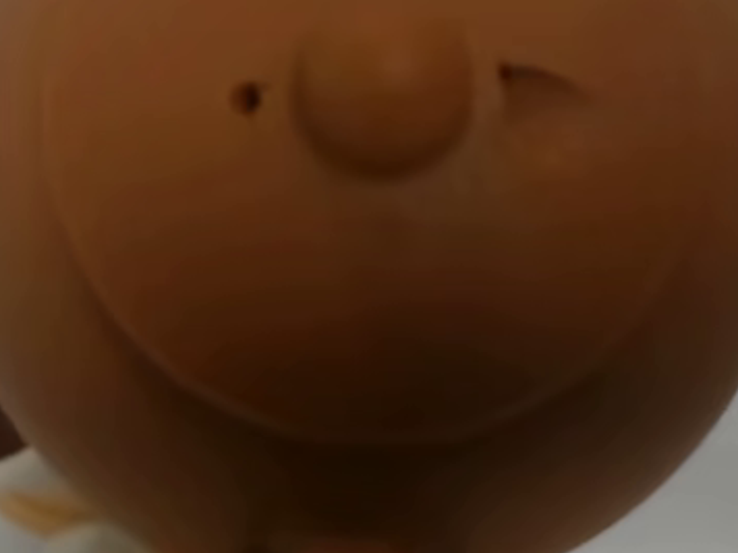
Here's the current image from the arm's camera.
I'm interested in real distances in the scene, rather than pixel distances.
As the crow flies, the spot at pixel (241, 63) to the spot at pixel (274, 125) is 0.6 cm.
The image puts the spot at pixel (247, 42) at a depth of 9.9 cm.
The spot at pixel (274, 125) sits 9.8 cm from the camera.
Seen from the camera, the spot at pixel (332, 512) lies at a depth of 10.4 cm.
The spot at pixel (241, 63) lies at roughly 9.9 cm from the camera.
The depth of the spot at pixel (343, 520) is 10.4 cm.
